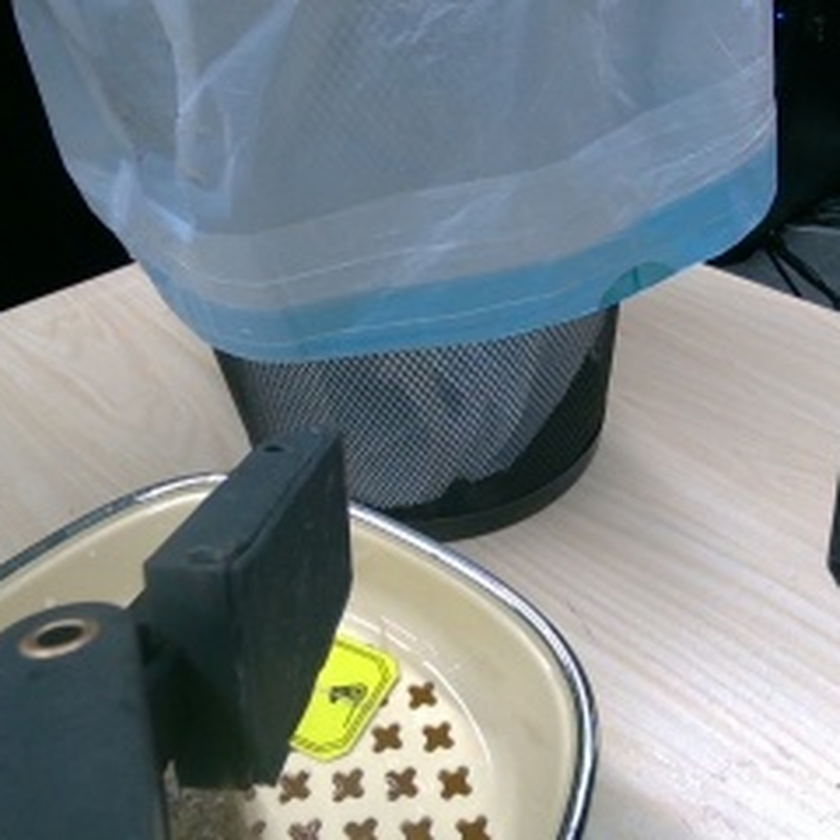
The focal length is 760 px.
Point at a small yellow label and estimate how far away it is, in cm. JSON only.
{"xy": [358, 677], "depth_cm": 17.8}
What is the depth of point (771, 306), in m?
0.513
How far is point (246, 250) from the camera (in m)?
0.224
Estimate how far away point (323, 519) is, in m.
0.088
